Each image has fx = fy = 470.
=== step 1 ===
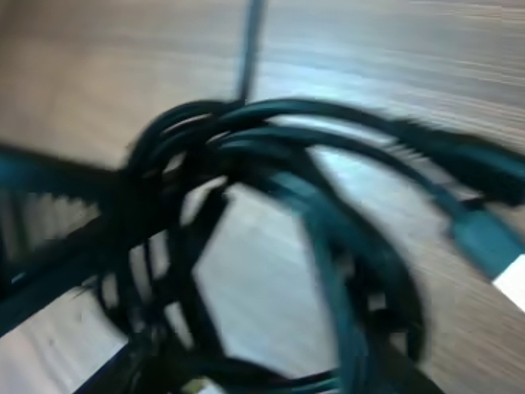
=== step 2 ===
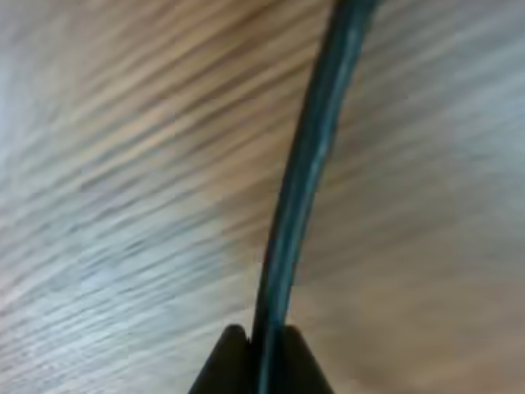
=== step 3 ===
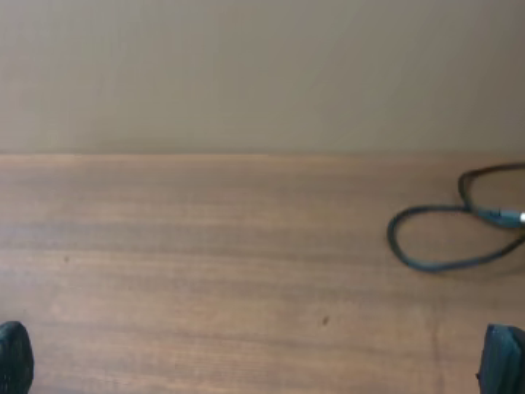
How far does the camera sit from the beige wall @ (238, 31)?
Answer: 57.1 centimetres
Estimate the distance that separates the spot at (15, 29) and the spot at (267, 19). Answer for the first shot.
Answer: 53.1 centimetres
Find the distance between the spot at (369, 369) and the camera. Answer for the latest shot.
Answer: 32.2 centimetres
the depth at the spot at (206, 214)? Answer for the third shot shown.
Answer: 51.2 centimetres
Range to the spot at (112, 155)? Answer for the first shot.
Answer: 52.8 centimetres
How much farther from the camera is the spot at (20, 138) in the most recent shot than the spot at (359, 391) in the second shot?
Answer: 55.8 centimetres
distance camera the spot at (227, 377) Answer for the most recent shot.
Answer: 32.5 centimetres
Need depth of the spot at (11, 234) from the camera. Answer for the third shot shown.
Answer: 50.6 centimetres
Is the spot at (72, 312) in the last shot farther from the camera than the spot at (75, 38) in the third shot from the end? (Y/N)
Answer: N
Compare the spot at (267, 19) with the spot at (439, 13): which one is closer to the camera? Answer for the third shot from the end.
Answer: the spot at (439, 13)
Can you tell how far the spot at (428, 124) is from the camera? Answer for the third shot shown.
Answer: 59.8 centimetres
